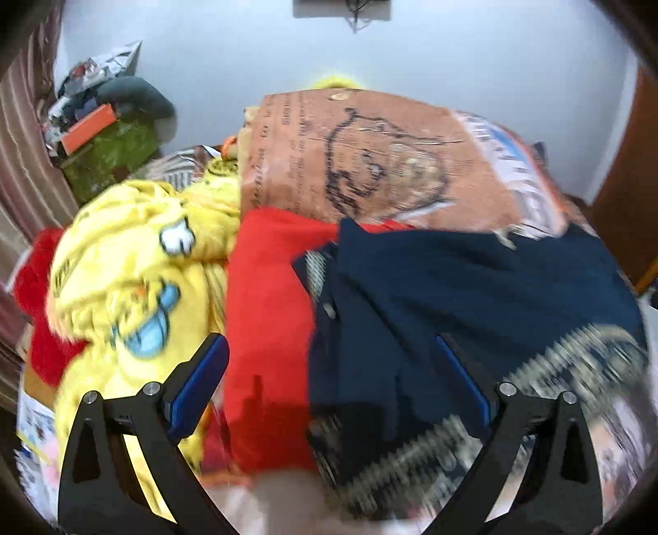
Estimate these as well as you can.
Question: ok so the spot at (485,319) and the spot at (458,102), which one is further away from the camera in this shot
Answer: the spot at (458,102)

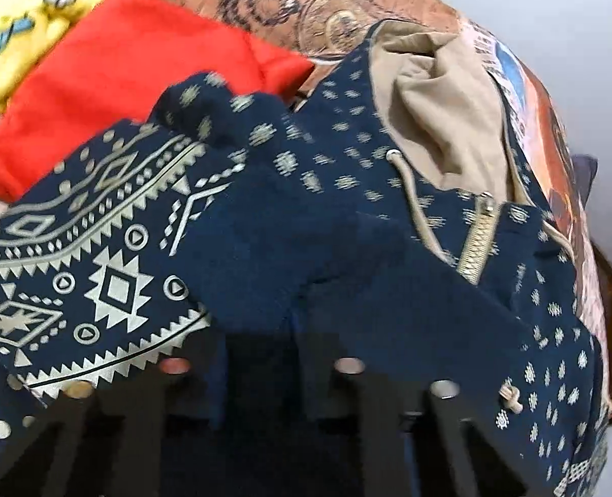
Question: ok so the spot at (209,321) and the spot at (99,55), which one is further away from the camera in this shot
Answer: the spot at (99,55)

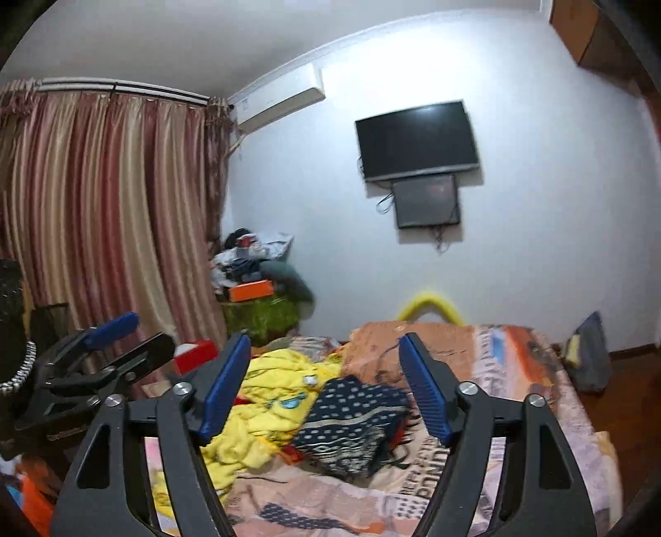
Question: ok so the spot at (184,148) and the spot at (447,236), which one is further away from the camera in this shot
Answer: the spot at (184,148)

